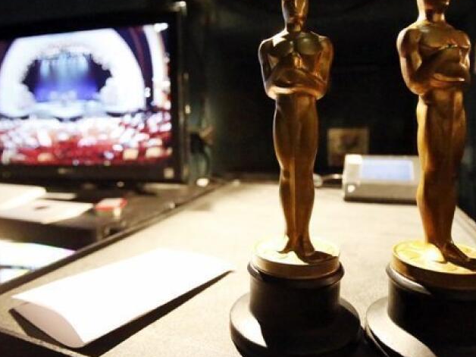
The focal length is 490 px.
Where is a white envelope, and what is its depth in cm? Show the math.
Pixel: (114, 294)
Endpoints: (28, 320), (225, 262)
Apparent size = sqrt((225 - 28)^2 + (320 - 262)^2) = 205 px
True size: about 21.4 cm
Depth = focal length * true size / apparent size = 490 * 21.4 / 205 = 51.2 cm
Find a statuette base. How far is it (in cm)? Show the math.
Pixel: (294, 321)
Endpoints: (230, 318), (359, 324)
Apparent size = sqrt((359 - 230)^2 + (324 - 318)^2) = 129 px
True size: about 11.5 cm
Depth = focal length * true size / apparent size = 490 * 11.5 / 129 = 43.7 cm
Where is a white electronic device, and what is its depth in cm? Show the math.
Pixel: (380, 177)
Endpoints: (342, 177), (418, 177)
Apparent size = 418 - 342 = 76 px
True size: about 14.5 cm
Depth = focal length * true size / apparent size = 490 * 14.5 / 76 = 93.5 cm
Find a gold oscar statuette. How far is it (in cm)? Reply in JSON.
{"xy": [294, 256], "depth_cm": 44.7}
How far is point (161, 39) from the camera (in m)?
0.925
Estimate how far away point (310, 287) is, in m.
0.435
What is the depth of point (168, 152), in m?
0.947
